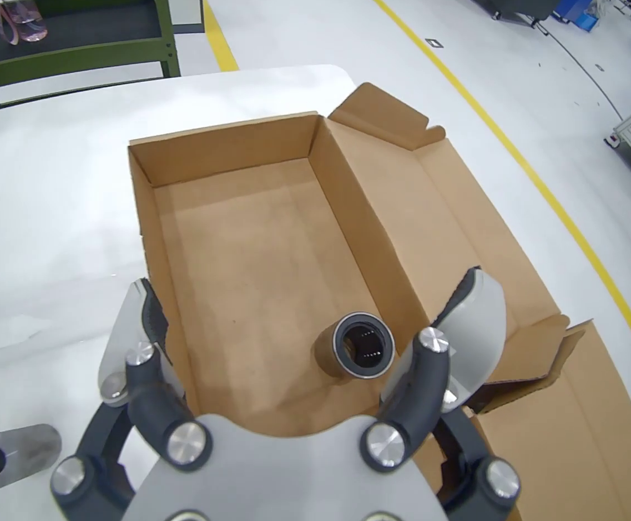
[request] distance from camera to the metal cylinder near (x=15, y=455)?
[reply] 15.1 cm.
[request] Tell me whether the surface at (x=550, y=432) is closer to the camera than the surface at (x=505, y=118). Return a boolean.
[reply] true
[request] Estimate the real-world distance between the short metal bearing sleeve near (x=356, y=349) and the metal cylinder near (x=15, y=455).
[reply] About 27.4 cm, straight-line.
